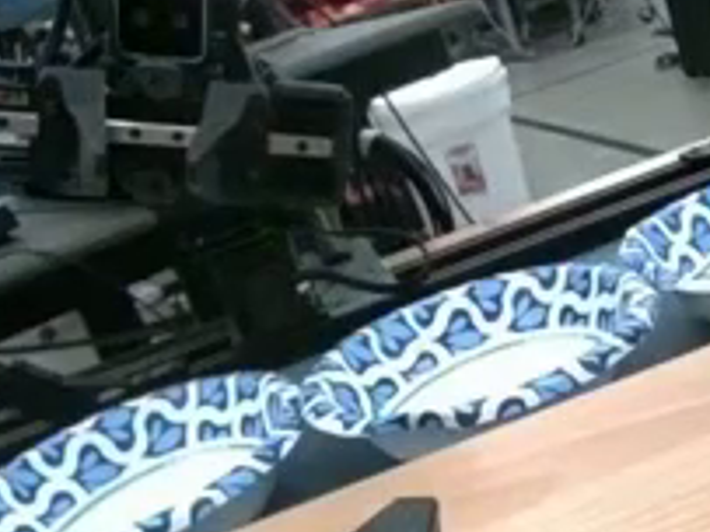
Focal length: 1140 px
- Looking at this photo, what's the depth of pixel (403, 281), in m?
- 0.82 m
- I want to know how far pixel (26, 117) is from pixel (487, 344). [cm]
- 27 cm
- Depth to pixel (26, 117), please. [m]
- 0.59 m
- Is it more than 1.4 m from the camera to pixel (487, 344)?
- No
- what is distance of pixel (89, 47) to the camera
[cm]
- 64 cm
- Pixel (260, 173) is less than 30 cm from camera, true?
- No
